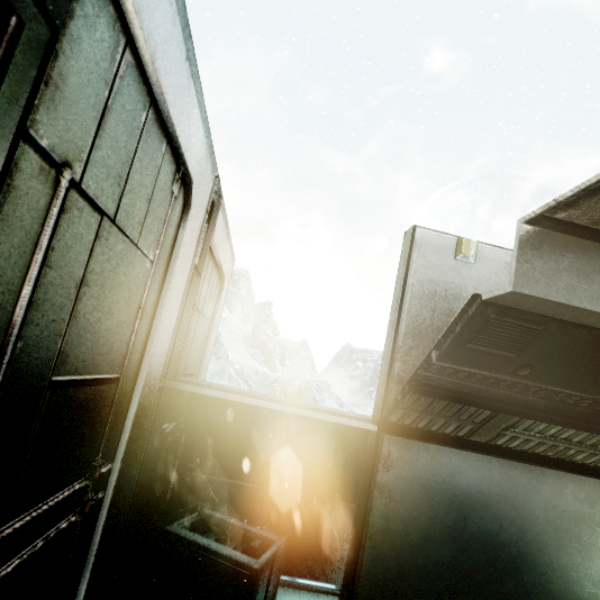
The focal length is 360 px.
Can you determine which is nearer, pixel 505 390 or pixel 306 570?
pixel 505 390

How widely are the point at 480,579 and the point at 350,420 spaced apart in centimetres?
119

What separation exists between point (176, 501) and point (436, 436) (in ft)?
9.21

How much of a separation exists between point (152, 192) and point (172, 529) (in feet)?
6.79

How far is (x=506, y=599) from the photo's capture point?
203 centimetres

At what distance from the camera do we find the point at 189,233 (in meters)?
1.93

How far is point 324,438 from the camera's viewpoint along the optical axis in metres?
3.21

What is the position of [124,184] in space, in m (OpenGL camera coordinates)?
(-0.56, 0.36, -1.15)

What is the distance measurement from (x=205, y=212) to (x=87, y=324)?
1.24m

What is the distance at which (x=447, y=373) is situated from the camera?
183cm

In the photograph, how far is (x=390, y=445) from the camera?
6.97 feet

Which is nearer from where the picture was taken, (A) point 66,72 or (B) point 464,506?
(A) point 66,72

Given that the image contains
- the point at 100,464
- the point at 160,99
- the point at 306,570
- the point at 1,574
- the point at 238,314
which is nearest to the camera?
the point at 1,574

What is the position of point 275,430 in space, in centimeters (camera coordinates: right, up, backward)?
(-22, -120, -320)

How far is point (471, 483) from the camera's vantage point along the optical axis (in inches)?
84.1

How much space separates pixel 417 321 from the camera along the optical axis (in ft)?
7.53

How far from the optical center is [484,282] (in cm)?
241

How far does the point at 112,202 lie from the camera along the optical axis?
3.62 feet

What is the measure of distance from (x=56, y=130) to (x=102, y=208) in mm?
278

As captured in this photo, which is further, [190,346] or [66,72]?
[190,346]

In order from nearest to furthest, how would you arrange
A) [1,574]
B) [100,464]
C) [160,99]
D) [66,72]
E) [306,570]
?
[66,72], [1,574], [160,99], [100,464], [306,570]

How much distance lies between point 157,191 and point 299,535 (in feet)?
11.8

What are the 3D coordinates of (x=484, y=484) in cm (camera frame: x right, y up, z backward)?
(112, -113, -215)
